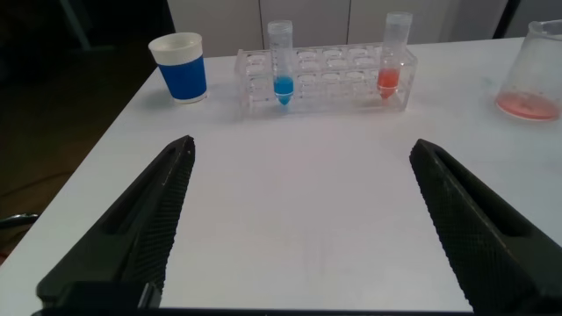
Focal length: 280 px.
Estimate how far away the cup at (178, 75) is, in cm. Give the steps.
Real span ≈ 10.8 cm
Edge pixels: (174, 33), (181, 102)
Span in the image = √((181 - 174)² + (102 - 33)²) = 69 px
Depth = focal length · real span / span in the image = 280 · 10.8 / 69 = 43.8 cm
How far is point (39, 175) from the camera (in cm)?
155.9
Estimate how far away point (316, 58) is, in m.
0.402
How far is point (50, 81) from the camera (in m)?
2.466
